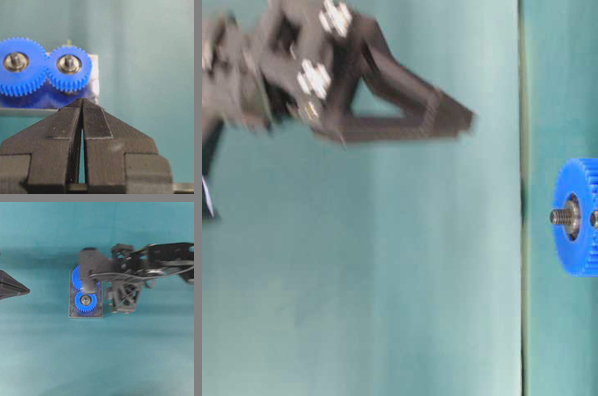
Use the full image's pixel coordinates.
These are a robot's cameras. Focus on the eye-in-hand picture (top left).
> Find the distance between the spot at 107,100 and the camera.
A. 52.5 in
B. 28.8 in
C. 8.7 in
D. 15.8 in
D. 15.8 in
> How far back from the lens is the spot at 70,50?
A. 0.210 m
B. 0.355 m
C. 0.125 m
B. 0.355 m
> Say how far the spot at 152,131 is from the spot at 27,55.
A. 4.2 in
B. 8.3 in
B. 8.3 in
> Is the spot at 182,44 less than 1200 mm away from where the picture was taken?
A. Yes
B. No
A. Yes
